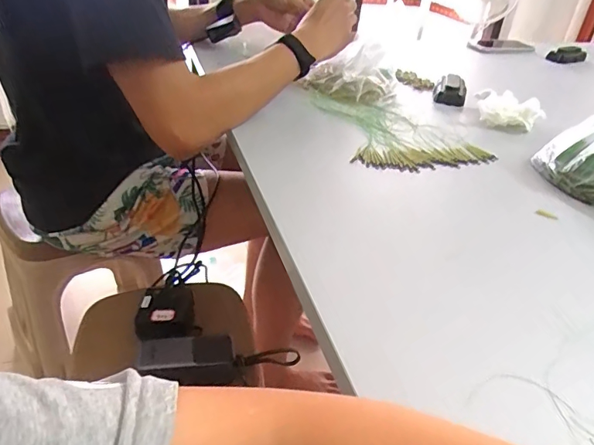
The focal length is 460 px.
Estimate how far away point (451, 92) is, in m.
0.786
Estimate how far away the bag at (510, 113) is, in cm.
72.5
